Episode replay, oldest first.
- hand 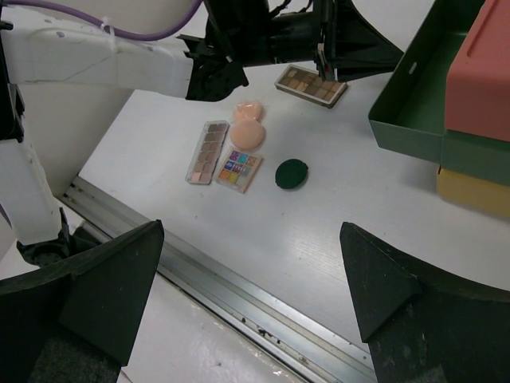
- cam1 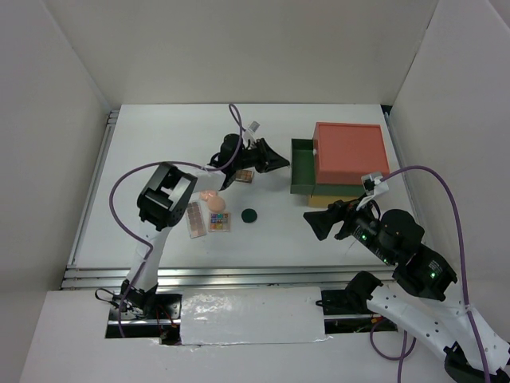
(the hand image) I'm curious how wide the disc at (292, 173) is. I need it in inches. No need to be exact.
2 inches.
